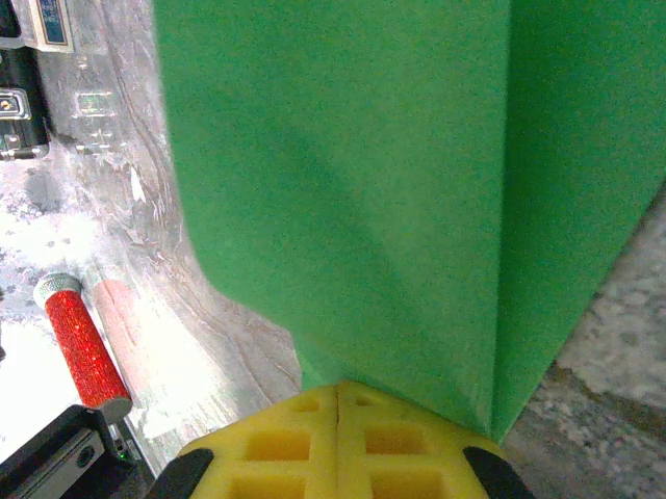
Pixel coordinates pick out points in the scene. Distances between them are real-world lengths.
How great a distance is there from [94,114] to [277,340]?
0.206m

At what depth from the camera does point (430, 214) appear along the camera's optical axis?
0.208 ft

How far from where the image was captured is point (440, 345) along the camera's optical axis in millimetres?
69

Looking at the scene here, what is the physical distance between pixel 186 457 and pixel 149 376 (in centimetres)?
27.2

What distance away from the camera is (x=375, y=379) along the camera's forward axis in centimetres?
8.7

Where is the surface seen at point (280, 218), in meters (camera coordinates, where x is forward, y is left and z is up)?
(0.100, 0.013, 0.008)

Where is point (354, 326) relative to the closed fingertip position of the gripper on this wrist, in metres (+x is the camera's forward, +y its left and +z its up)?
(-0.006, -0.003, 0.019)

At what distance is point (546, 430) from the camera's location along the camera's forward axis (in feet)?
0.191

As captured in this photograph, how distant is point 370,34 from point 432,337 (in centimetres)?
5.1

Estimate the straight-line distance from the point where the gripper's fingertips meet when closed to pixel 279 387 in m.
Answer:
0.038

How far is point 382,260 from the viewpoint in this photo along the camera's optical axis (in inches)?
2.94

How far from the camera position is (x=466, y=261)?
60 mm

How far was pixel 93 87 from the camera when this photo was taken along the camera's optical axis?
0.227m

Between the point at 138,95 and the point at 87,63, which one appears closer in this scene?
the point at 138,95

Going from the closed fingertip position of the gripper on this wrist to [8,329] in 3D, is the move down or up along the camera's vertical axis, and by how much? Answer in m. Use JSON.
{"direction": "down", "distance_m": 0.089}

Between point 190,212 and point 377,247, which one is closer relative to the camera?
point 377,247

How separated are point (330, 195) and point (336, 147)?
10 millimetres

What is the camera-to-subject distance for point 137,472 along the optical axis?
13.5cm

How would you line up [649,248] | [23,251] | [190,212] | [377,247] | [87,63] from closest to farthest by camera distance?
[649,248] < [377,247] < [190,212] < [87,63] < [23,251]

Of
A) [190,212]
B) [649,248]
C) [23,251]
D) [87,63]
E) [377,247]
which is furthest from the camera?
[23,251]

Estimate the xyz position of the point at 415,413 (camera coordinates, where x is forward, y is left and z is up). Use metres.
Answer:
(0.074, -0.015, -0.030)

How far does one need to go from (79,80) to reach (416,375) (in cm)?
27.7

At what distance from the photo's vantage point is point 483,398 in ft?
0.215

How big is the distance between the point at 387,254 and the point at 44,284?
0.569 meters

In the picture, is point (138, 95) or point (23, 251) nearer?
point (138, 95)

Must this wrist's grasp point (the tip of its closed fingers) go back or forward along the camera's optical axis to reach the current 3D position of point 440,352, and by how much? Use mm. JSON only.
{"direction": "back", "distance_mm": 24}

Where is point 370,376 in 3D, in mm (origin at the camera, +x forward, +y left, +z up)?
(88, -8, -27)
